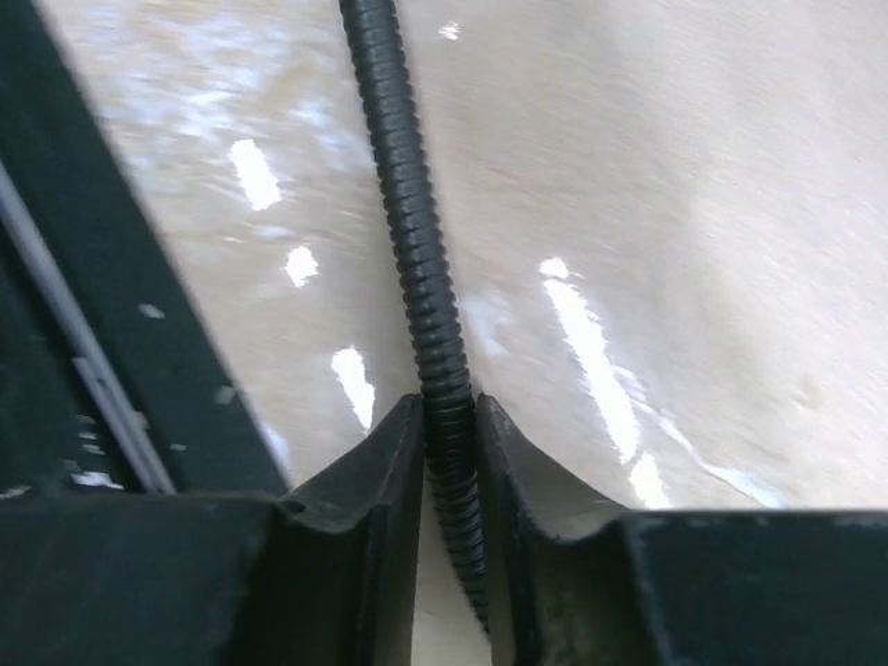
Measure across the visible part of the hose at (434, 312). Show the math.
Real span ≈ 1.3 cm
Endpoints: (407, 317), (456, 308)
Span in the image = √((456 − 407)² + (317 − 308)²) = 50 px
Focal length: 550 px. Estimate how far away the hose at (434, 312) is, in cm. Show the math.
Distance from the camera = focal length × real span ÷ span in the image = 550 × 1.3 ÷ 50 = 14.3 cm
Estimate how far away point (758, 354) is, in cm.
15.2
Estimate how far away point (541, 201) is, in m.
0.147
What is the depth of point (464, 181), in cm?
14.7
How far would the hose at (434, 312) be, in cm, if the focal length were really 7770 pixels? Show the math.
Distance from the camera = focal length × real span ÷ span in the image = 7770 × 1.3 ÷ 50 = 202.0 cm
